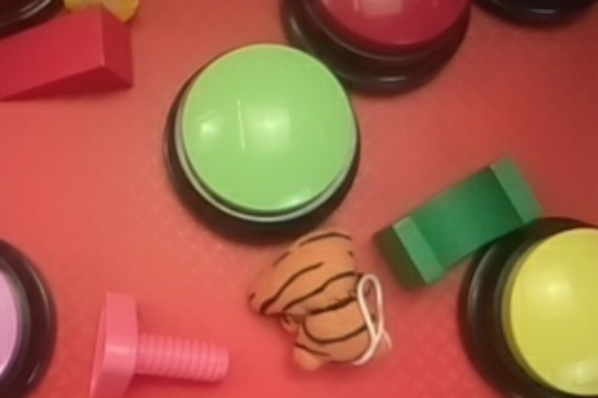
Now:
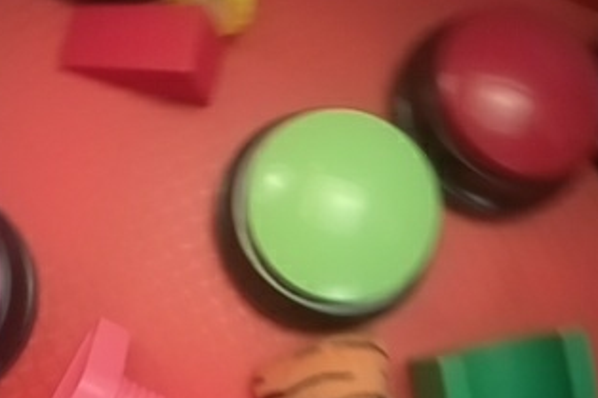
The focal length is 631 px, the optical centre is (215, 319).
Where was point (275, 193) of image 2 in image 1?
[211, 138]
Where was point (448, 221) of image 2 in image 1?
[364, 107]
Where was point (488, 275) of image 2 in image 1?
[418, 140]
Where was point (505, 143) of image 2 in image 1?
[391, 23]
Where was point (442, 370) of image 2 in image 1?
[400, 235]
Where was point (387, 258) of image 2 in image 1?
[321, 158]
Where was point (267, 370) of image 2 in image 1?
[255, 285]
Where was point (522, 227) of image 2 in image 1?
[435, 88]
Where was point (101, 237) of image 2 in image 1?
[85, 227]
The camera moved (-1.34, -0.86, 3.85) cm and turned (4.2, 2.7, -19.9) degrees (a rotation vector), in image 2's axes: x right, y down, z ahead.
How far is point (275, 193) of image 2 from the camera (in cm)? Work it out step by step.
Match in image 1: (211, 138)
Lens distortion: small
Without the rotation = (211, 138) rotated by (-4.2, -2.7, 19.9) degrees = (235, 191)
Shift in x = 235 - 275 = -40 px
Pixels from centre = 235 - 215 = 20 px
Depth = (focal length * move right - pixels from centre * move ahead) / shift = (631 * (-1.34) - 20 * 3.85) / (-40) = (-845.54 - 77) / (-40) = -922.54 / (-40) = 23.1 cm
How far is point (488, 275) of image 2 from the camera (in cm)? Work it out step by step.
Match in image 1: (418, 140)
Lens distortion: small
Without the rotation = (418, 140) rotated by (-4.2, -2.7, 19.9) degrees = (423, 262)
Shift in x = 423 - 488 = -65 px
Pixels from centre = 423 - 215 = 208 px
Depth = (focal length * move right - pixels from centre * move ahead) / shift = (631 * (-1.34) - 208 * 3.85) / (-65) = (-845.54 - 800.8) / (-65) = -1646.34 / (-65) = 25.3 cm
